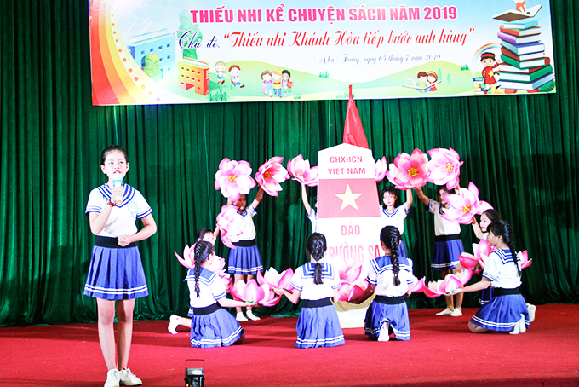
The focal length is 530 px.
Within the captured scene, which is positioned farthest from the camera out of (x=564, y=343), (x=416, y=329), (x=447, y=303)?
(x=447, y=303)

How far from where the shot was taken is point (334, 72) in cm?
523

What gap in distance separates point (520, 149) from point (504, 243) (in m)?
2.16

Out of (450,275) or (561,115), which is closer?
(450,275)

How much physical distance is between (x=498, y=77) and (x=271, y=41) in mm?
2312

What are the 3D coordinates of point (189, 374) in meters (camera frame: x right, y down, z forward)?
(-0.42, 0.75, 2.20)

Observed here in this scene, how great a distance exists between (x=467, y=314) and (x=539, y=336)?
1105 millimetres

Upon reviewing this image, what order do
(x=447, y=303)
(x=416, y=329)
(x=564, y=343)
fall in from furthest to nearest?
(x=447, y=303) → (x=416, y=329) → (x=564, y=343)

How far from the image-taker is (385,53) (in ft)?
17.2

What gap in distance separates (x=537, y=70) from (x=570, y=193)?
52.2 inches

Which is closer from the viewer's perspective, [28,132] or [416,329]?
[416,329]

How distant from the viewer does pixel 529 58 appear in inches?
210

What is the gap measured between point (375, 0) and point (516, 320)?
332 centimetres

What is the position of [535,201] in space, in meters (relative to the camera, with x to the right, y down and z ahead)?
(2.55, 0.08, 5.50)

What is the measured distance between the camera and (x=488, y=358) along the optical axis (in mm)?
3004

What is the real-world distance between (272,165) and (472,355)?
92.7 inches

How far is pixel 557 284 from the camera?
5418mm

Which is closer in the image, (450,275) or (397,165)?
(450,275)

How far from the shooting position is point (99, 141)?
17.2 ft

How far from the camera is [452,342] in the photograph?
3549 mm

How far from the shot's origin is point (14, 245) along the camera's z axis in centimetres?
498

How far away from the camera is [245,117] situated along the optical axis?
212 inches

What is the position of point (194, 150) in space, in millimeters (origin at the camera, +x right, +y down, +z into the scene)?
(-958, -434, 5340)
